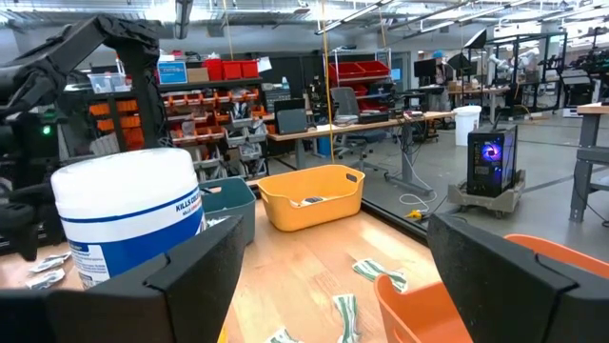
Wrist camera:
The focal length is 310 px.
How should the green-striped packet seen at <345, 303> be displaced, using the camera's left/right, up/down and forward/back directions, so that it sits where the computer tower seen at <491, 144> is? 131.4 cm right, 36.9 cm up, 187.7 cm forward
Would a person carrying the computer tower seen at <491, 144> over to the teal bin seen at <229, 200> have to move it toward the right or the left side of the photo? Left
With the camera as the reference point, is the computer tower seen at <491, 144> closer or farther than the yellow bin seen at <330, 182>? Farther
